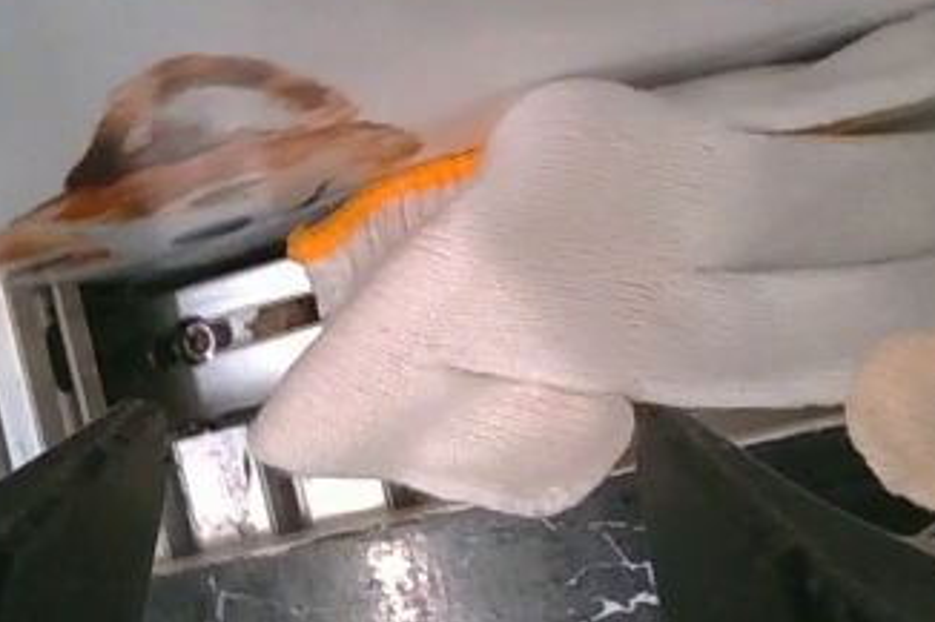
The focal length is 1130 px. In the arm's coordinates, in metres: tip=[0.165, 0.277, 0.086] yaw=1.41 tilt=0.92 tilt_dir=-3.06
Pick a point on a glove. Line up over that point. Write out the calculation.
Glove: pixel (641, 245)
Spot straight below the gripper: (517, 393)
Gap right in the image ≈ 0.024 m
Gap up in the image ≈ 0.028 m
Image right, in the arm's axes = (cos(yaw), sin(yaw)) = (cos(1.41), sin(1.41)) = (0.160, 0.987)
Image up, in the arm's axes = (-sin(yaw), cos(yaw)) = (-0.987, 0.160)
Move = gap right * image right + gap up * image up = 0.024 * (0.160, 0.987) + 0.028 * (-0.987, 0.160) = (-0.024, 0.028) m
Goal = tip + move = (0.165, 0.277) + (-0.024, 0.028) = (0.141, 0.305) m
Length of the move = sqrt((-0.024)^2 + 0.028^2) = 0.037 m
Lined up before moving (within 0.02 m)? 0.037 >= 0.02, so no
